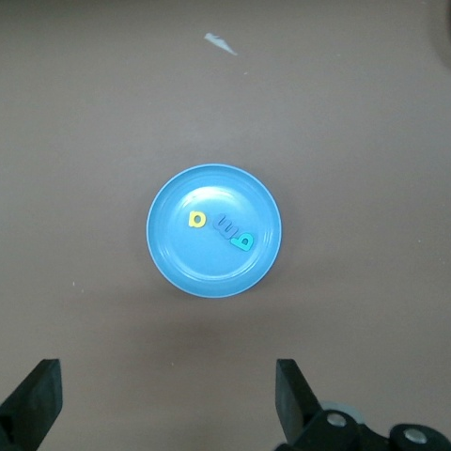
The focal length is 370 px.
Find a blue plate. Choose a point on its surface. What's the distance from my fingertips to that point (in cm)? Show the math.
Where the fingertips would meet: pixel (169, 367), depth ≈ 16.4 cm
Blue plate: pixel (213, 225), depth ≈ 55.1 cm
Ahead = object depth - fingertip depth = 55.1 - 16.4 = 38.7 cm
Right of the fingertips ≈ 4.2 cm
Down from the fingertips ≈ -6.8 cm
Total distance = √(ahead² + right² + down²) = √(38.7² + 4.2² + (-6.8)²) = 39.5 cm
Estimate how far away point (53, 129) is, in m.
0.558
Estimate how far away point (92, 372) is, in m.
0.587
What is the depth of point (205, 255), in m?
0.555
